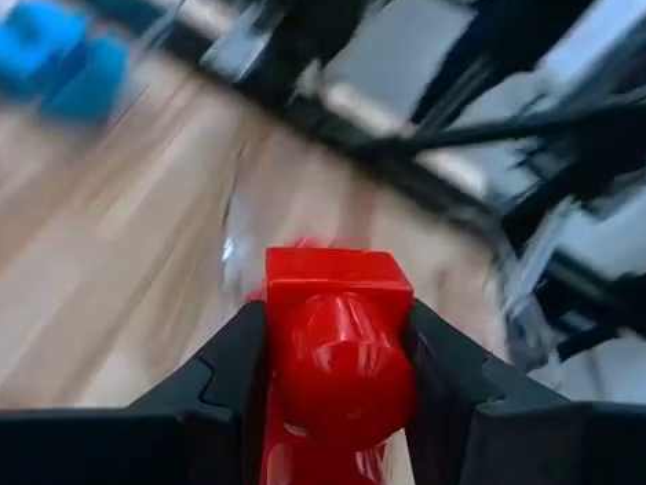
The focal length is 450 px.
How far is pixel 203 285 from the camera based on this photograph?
35.1 cm

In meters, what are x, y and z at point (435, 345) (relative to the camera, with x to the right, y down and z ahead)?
(0.020, 0.018, 0.082)

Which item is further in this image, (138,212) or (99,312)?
(138,212)

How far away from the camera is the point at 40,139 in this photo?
352 millimetres

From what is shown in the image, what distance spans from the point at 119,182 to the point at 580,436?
38.6cm

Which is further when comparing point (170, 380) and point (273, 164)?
point (273, 164)

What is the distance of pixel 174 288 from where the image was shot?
336 millimetres

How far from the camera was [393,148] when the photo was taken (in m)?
0.55

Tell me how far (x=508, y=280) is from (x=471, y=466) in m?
0.54

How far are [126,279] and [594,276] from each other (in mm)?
646

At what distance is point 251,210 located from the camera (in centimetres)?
43.1

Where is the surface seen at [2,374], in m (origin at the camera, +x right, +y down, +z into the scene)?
(-0.187, 0.077, 0.243)

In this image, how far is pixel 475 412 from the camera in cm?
6.4

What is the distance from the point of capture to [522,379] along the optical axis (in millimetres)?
70

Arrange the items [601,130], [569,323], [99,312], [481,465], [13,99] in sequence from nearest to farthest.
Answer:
[481,465], [99,312], [13,99], [601,130], [569,323]

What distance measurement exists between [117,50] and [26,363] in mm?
276

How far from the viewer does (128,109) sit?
0.43 metres

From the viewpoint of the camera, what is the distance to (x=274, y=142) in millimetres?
517

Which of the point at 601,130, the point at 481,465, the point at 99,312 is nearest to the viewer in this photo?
the point at 481,465

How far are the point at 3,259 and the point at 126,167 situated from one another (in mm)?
134

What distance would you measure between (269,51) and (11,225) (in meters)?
0.33

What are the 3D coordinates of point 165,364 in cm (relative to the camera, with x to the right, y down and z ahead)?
(-10.8, 8.4, 29.8)

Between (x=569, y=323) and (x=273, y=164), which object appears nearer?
(x=273, y=164)
